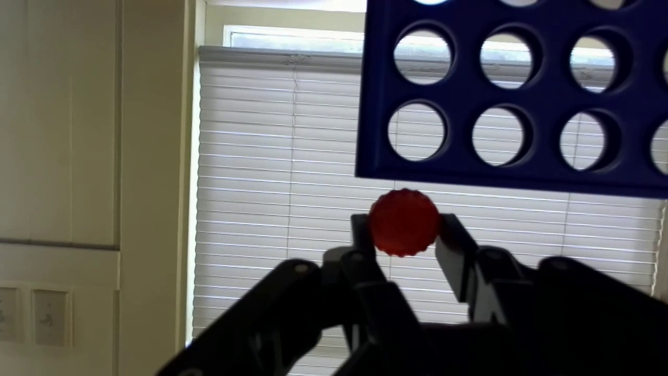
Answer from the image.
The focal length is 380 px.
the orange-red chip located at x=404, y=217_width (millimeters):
29
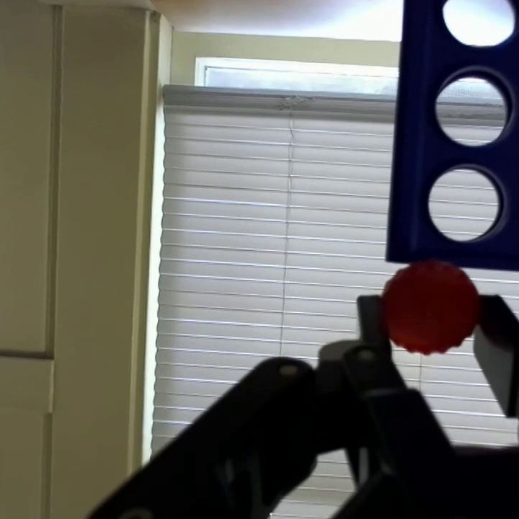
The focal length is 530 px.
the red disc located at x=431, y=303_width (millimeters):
29
